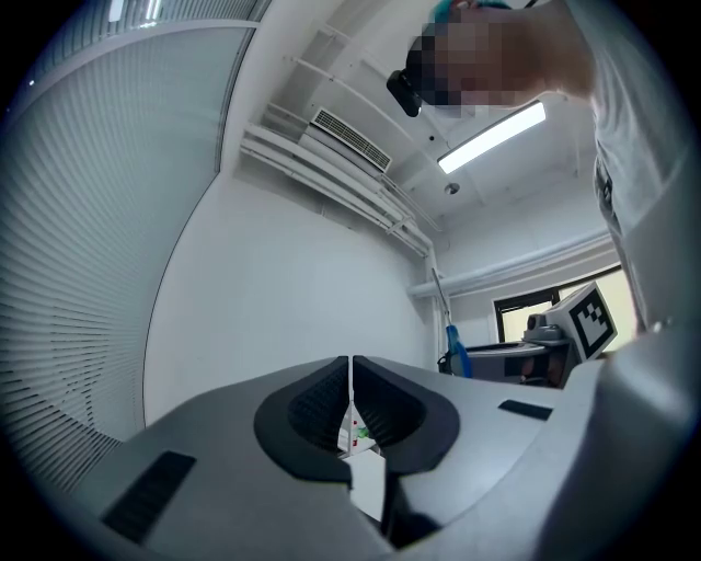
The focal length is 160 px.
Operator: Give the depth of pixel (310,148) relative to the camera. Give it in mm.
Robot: Somewhere near 1270mm.
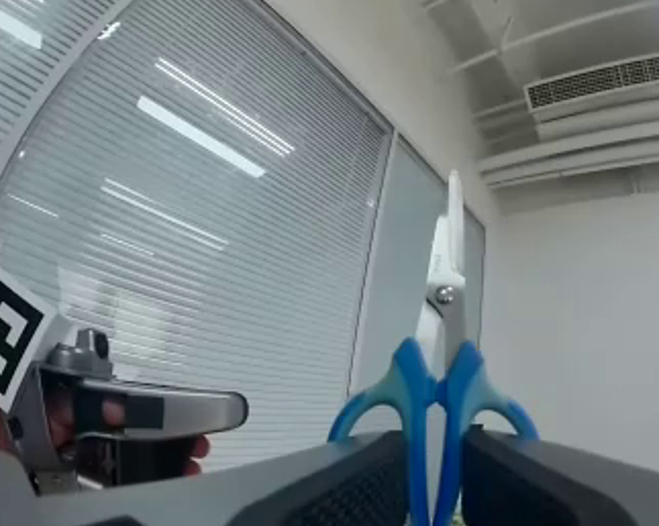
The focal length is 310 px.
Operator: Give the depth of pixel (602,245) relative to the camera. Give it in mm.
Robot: Somewhere near 1514mm.
